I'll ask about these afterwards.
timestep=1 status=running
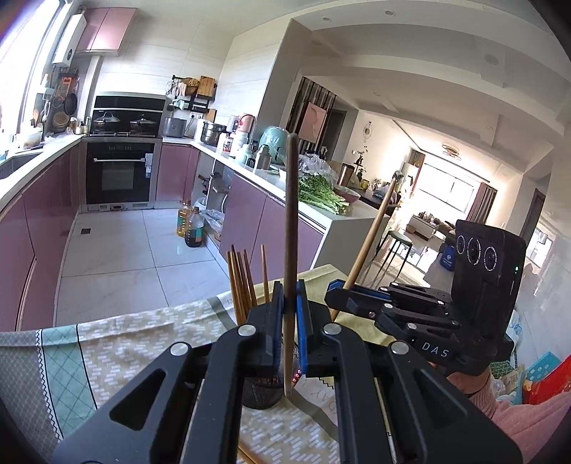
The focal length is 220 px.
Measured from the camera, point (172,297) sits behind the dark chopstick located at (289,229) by 1.12 m.
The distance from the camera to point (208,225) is 1.86 m.
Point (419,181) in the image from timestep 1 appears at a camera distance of 6.01 m.
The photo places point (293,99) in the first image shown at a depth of 3.16 m.
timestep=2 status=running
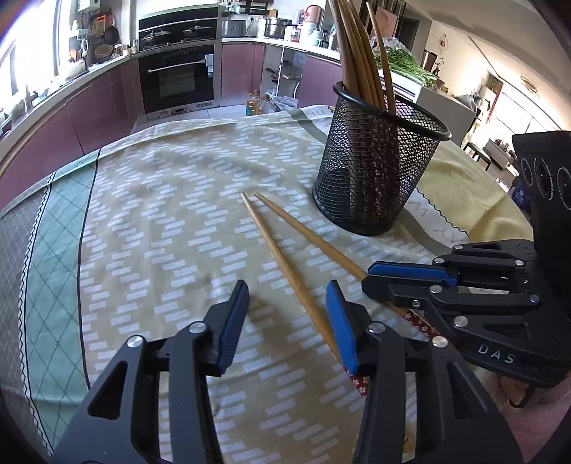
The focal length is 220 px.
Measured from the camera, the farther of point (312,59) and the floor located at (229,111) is the floor located at (229,111).
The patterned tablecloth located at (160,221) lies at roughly 0.15 m from the camera.
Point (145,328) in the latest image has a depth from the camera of 0.10 m.
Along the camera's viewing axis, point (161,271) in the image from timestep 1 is 1.39 m out.
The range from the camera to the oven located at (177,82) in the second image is 1.60 m.
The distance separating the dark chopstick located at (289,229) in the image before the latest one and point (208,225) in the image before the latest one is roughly 1.89 m.
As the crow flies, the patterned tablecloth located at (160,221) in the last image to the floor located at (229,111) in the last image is 2.23 m.
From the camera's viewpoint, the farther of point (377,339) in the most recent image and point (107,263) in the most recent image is point (107,263) in the most recent image.
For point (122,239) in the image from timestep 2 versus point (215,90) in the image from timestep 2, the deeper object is point (215,90) in the image from timestep 2.
